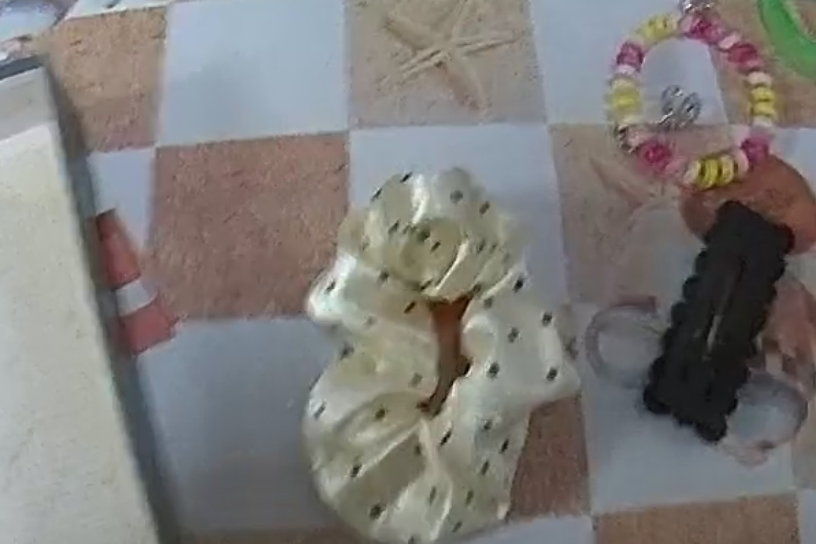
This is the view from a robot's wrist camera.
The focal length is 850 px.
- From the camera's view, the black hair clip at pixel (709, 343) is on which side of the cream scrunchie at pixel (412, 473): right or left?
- right
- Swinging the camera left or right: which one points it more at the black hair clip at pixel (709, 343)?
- right
